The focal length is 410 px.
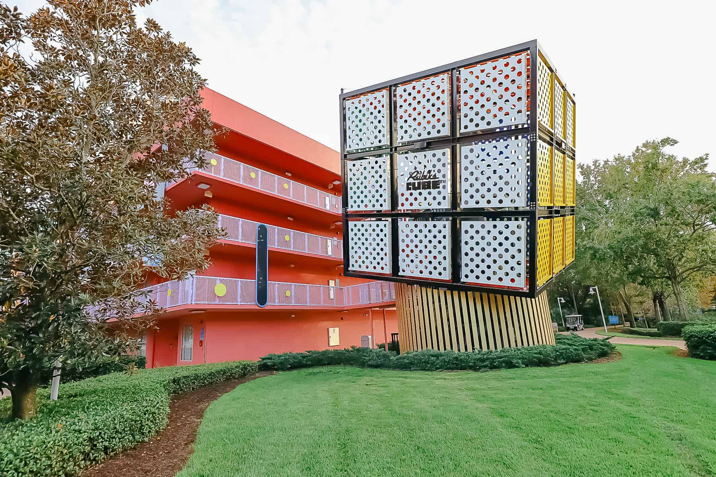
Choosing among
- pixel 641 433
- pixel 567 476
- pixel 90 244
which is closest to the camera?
pixel 567 476

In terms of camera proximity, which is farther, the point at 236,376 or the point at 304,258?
the point at 304,258

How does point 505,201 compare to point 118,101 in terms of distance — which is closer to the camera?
point 118,101

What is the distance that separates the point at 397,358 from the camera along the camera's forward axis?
1165 cm

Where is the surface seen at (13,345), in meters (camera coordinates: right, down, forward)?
(-4.86, 1.51, 5.82)

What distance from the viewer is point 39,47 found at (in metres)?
6.85

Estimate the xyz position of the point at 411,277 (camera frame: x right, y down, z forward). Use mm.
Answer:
(1451, 1044, 11094)

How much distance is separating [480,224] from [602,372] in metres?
4.07

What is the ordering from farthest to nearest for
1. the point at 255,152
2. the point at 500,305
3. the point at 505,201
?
1. the point at 255,152
2. the point at 500,305
3. the point at 505,201

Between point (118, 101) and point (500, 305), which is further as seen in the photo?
point (500, 305)

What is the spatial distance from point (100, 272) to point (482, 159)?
26.9 ft

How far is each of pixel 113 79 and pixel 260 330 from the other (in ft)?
42.7

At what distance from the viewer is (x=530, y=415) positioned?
241 inches

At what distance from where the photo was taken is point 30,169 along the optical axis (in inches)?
242

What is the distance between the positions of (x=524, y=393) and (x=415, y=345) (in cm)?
551

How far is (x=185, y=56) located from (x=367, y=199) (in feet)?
18.8

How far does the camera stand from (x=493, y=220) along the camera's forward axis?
9789mm

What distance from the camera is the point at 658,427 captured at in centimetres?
541

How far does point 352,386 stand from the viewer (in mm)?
9086

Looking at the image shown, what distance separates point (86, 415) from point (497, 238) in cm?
853

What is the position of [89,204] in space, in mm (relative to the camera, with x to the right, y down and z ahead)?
(-4102, -519, 6293)

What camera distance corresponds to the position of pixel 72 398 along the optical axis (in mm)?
8023

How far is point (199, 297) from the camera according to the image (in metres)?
14.9
